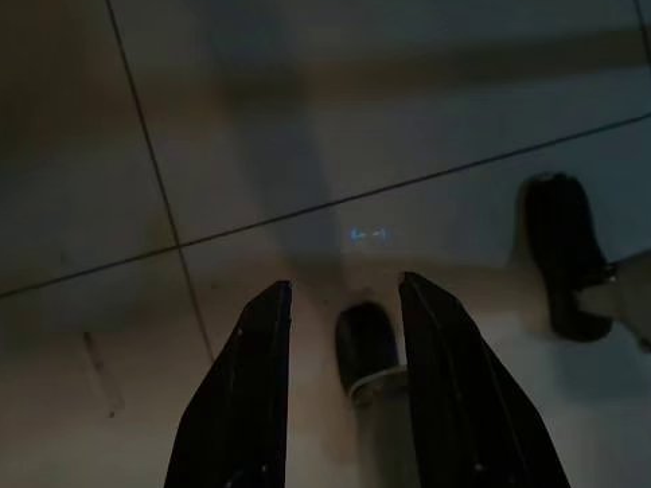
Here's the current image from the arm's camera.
How much distance lies between the spot at [315, 196] and the spot at [100, 338], point to point in centimetres? 30.3 cm
Would the spot at [100, 338] be more than 50 cm from the camera in this shot? True or false? true
distance camera the spot at [542, 335]
[centimetres] 64.2 cm
camera to the spot at [423, 170] distance pls
[centimetres] 62.9 cm
